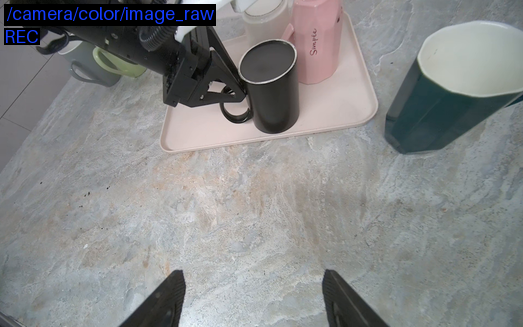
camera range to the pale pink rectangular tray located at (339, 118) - 11.6in
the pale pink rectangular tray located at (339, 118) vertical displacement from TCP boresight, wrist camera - 1.2in up
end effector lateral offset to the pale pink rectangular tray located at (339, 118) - 5.4in to the right
